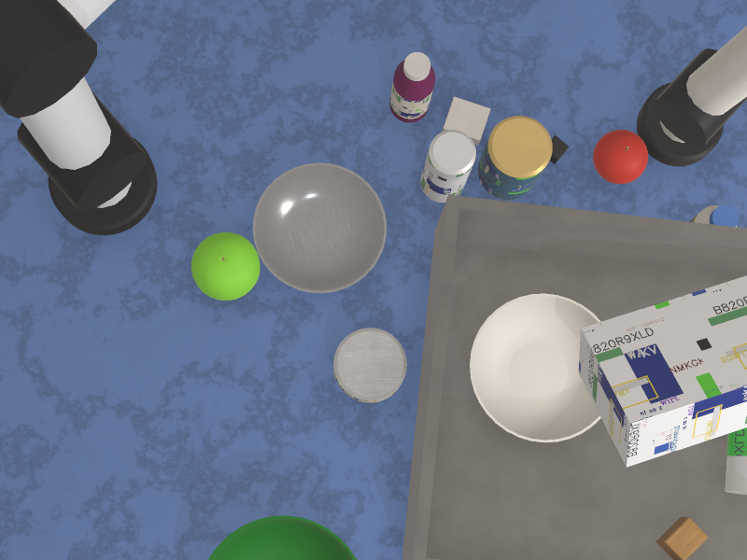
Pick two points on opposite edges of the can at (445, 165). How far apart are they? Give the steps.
True size ≈ 5.0 cm
Edges: (426, 159), (469, 173)
Size in pixels = √((469 - 426)² + (173 - 159)²) = 45 px
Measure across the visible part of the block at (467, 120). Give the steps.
True size ≈ 4.6 cm
Edges: (447, 114), (484, 126)
Size in pixels = √((484 - 447)² + (126 - 114)²) = 39 px
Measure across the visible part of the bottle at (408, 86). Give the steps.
True size ≈ 4.7 cm
Edges: (392, 84), (433, 90)
Size in pixels = √((433 - 392)² + (90 - 84)²) = 41 px
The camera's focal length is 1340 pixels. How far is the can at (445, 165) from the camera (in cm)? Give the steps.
Depth = focal length · true size / size in pixels = 1340 · 5.0 / 45 = 148.9 cm
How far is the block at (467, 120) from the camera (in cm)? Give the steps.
Depth = focal length · true size / size in pixels = 1340 · 4.6 / 39 = 158.1 cm
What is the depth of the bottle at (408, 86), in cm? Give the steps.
Depth = focal length · true size / size in pixels = 1340 · 4.7 / 41 = 153.6 cm
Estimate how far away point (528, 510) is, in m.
1.561
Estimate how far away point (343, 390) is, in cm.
156.9
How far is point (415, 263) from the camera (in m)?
1.613
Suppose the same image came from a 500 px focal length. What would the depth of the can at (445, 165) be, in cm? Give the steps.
Depth = focal length · true size / size in pixels = 500 · 5.0 / 45 = 55.6 cm
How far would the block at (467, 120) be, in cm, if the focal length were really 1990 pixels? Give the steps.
Depth = focal length · true size / size in pixels = 1990 · 4.6 / 39 = 234.7 cm
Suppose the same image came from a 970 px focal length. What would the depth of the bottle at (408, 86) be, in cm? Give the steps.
Depth = focal length · true size / size in pixels = 970 · 4.7 / 41 = 111.2 cm
